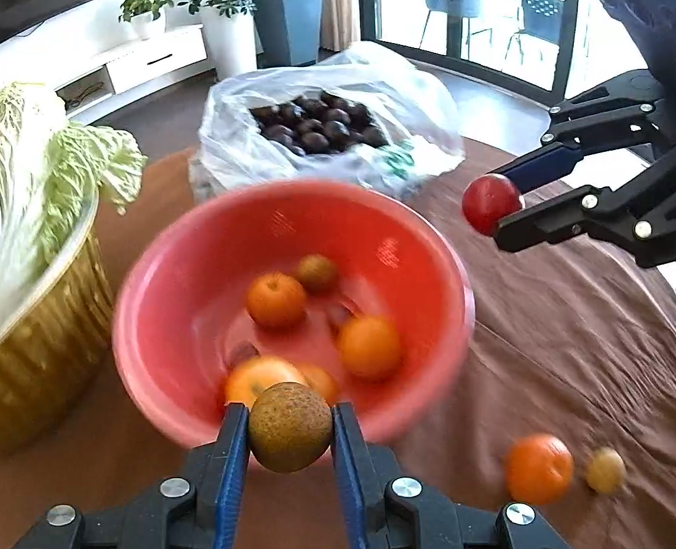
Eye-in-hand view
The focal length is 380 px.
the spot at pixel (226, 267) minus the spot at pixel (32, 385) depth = 9.9 cm
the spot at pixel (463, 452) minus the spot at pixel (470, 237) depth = -12.5 cm
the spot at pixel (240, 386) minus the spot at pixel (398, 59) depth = -19.8 cm
